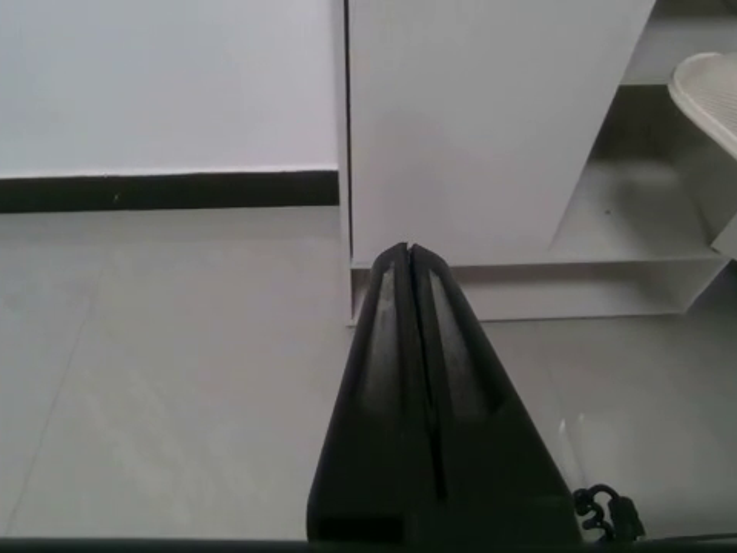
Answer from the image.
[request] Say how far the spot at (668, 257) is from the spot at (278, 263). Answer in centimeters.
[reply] I'd say 58.8cm.
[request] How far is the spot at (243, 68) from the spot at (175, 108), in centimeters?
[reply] Close to 13.1cm.
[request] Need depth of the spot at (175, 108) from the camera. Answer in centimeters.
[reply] 78.3cm, roughly.
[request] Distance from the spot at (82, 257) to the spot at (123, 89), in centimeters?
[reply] Straight line: 29.0cm.
